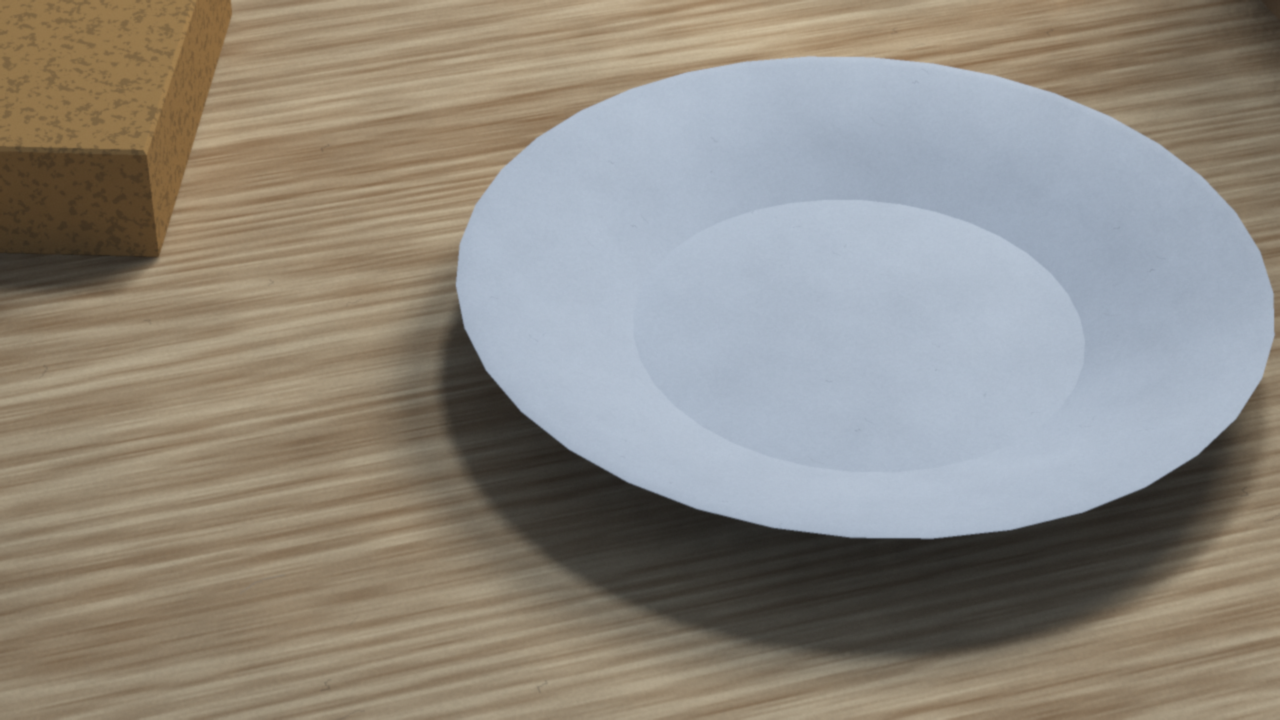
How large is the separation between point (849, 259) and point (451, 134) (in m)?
0.105

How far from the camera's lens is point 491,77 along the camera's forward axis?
64.1 centimetres

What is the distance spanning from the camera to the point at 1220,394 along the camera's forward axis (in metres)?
0.517

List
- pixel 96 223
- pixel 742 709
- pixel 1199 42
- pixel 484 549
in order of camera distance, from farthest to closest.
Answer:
1. pixel 1199 42
2. pixel 96 223
3. pixel 484 549
4. pixel 742 709

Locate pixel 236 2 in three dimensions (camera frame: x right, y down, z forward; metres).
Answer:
(-0.102, -0.090, 0.668)

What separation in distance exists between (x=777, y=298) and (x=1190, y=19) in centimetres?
16.7

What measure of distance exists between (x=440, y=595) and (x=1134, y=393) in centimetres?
14.6

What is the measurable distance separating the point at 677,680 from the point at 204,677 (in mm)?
86

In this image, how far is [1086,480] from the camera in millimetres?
499

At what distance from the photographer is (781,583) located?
49.9 cm

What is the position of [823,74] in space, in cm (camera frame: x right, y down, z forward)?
(4.2, -6.6, 61.0)

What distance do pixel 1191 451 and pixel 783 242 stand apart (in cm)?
11.6

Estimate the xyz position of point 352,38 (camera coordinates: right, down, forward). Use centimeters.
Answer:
(-7.1, -8.0, 65.5)

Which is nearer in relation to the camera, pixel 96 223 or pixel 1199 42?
pixel 96 223

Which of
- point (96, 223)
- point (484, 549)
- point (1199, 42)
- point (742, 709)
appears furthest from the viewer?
point (1199, 42)

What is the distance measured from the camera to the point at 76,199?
22.46 inches

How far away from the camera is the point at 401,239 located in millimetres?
587

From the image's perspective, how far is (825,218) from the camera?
1.930 feet

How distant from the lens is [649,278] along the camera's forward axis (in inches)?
22.42

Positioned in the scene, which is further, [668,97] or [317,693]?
[668,97]

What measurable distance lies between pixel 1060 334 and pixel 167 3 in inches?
8.65

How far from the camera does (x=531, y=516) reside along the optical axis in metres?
0.514

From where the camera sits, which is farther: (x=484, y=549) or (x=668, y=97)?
(x=668, y=97)
